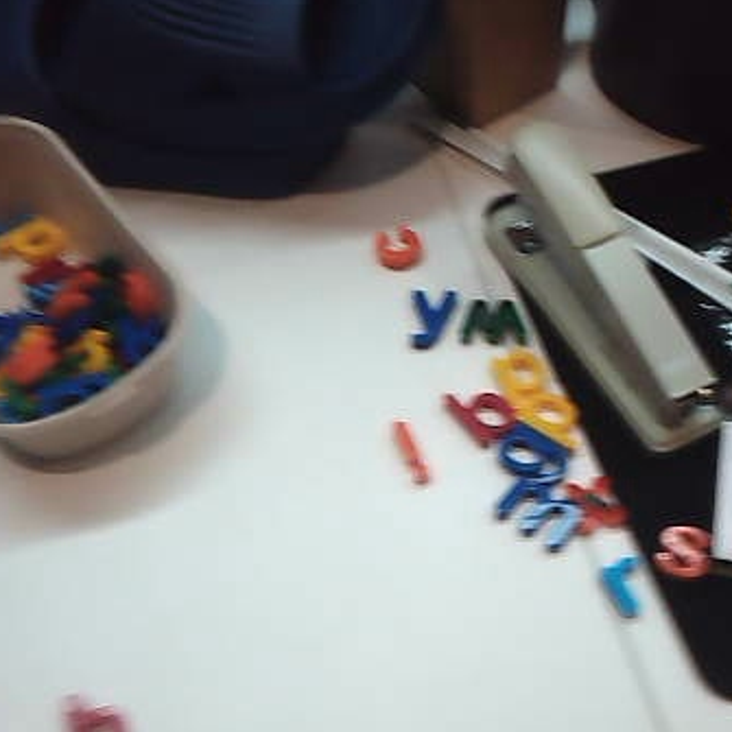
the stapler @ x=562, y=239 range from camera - 43.8 cm.
